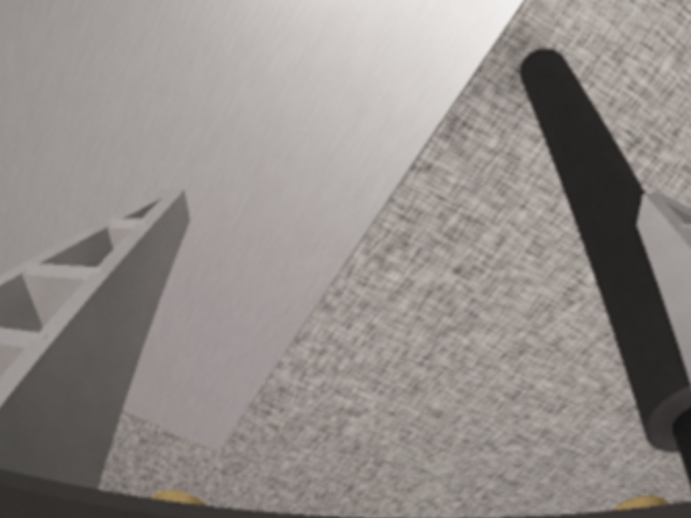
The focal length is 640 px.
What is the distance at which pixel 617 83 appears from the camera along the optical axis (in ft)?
3.462

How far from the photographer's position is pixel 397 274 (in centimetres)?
136.1

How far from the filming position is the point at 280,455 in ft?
5.893

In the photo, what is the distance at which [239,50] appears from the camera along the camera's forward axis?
323 mm

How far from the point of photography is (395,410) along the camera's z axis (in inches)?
63.93

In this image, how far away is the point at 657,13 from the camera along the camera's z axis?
3.174ft

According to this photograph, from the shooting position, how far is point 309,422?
5.541 feet

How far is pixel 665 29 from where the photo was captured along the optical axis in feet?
3.223
